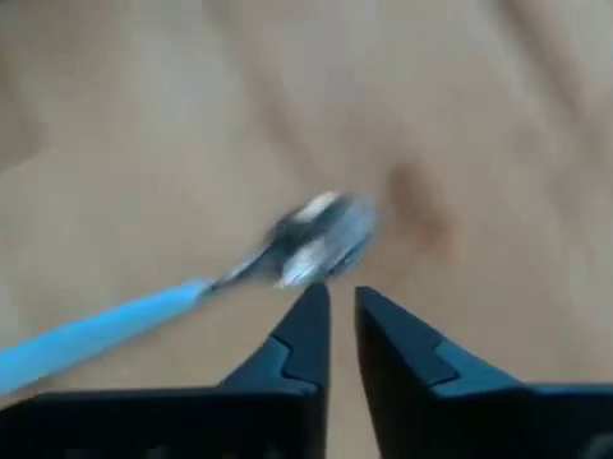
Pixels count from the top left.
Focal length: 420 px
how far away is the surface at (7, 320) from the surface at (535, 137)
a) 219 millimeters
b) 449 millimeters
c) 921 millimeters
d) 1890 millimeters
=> a) 219 millimeters
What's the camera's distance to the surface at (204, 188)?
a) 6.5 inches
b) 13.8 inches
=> a) 6.5 inches
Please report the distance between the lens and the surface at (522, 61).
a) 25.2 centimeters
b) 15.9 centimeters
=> b) 15.9 centimeters
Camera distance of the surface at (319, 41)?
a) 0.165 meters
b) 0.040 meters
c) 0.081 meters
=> a) 0.165 meters
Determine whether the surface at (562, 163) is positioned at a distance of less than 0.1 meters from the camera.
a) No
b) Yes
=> a) No
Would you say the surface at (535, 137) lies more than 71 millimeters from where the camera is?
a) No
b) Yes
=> b) Yes
